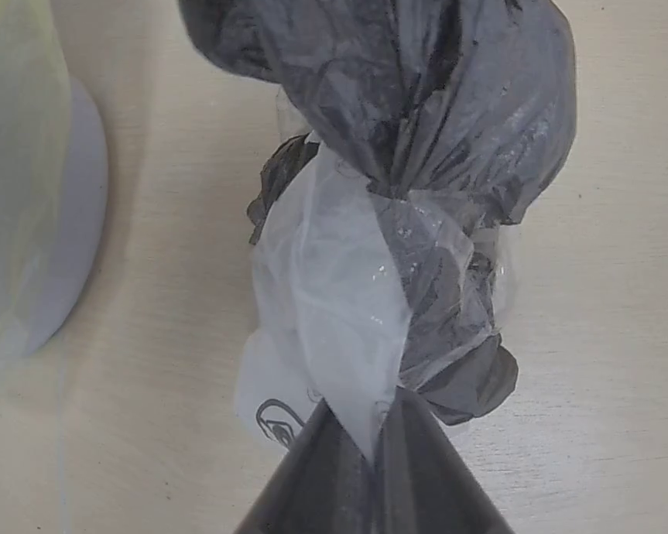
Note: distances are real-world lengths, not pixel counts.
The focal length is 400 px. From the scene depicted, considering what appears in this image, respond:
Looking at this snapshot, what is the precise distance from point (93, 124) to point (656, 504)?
1.066ft

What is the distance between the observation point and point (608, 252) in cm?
13.7

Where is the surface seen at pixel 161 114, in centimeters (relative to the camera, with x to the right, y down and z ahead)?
(-9.4, -7.8, 19.6)

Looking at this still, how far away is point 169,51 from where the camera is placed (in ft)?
0.65

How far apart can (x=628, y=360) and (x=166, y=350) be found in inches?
7.72

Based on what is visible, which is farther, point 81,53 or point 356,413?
point 81,53

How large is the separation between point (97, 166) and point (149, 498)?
6.68 inches

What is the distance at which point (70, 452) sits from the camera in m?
0.19

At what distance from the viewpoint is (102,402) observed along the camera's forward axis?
191mm

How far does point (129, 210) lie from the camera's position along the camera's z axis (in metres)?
0.20

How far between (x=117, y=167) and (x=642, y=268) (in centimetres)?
25.5

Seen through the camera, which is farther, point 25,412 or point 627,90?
point 25,412

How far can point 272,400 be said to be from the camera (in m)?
0.11

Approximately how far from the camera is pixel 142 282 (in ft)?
0.63

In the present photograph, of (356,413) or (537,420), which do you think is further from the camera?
(537,420)

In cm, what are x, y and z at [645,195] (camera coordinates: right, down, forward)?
(12.7, -2.4, 13.4)

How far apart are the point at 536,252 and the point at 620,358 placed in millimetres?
54

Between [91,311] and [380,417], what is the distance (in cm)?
18.0

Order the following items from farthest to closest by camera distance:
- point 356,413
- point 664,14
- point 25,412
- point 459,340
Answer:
point 25,412
point 664,14
point 459,340
point 356,413

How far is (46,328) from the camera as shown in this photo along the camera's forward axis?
0.631 ft

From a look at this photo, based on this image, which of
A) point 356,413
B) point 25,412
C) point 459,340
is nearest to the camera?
point 356,413

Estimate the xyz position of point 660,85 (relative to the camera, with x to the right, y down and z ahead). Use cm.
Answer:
(14.7, -7.5, 13.3)

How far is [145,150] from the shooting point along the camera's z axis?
0.20m
